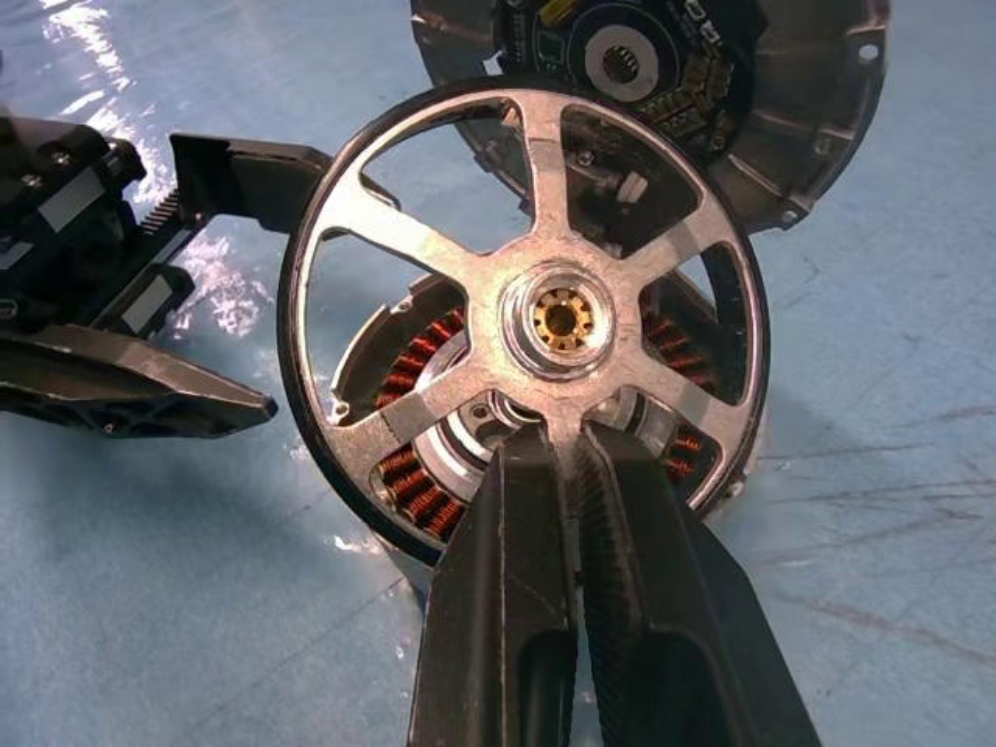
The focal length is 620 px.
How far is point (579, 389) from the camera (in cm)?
9.7
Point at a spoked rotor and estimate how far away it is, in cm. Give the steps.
Location: (565, 327)
Endpoints: (280, 356), (756, 264)
Apparent size = √((756 − 280)² + (356 − 264)²) = 485 px
Actual size ≈ 8.1 cm
Distance from the camera = focal length × actual size ÷ apparent size = 620 × 8.1 ÷ 485 = 10.4 cm
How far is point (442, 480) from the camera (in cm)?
12.8
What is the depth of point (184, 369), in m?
0.134
